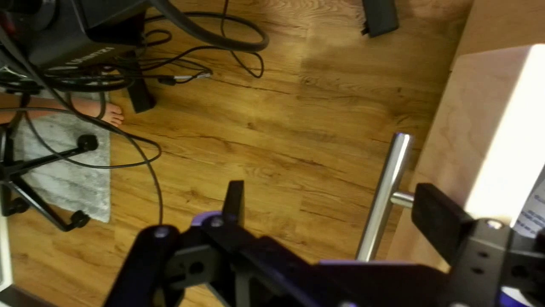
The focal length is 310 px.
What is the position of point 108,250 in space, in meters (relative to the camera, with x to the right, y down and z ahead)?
(-0.686, 0.397, 1.307)

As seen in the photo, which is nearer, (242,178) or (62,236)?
(242,178)

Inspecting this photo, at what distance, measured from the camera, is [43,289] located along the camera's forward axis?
151.2 centimetres

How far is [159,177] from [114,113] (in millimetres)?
268

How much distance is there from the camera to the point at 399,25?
82.2 centimetres

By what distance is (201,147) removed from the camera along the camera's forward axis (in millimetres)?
1060

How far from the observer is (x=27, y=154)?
123.6cm

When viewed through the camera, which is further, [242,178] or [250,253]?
[242,178]

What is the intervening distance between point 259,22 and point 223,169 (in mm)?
477

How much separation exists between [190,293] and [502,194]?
4.436 feet

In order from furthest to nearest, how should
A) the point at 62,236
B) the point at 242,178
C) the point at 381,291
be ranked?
the point at 62,236, the point at 242,178, the point at 381,291

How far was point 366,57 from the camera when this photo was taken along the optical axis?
85.9 centimetres

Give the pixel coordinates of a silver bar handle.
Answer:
[383, 200]

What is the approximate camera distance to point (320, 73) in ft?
2.95

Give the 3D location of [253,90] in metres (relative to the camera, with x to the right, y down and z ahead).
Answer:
(-0.058, -0.201, 0.960)

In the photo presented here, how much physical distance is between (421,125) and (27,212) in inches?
65.08

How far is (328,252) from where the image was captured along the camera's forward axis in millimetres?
1024

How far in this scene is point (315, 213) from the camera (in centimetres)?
100.5
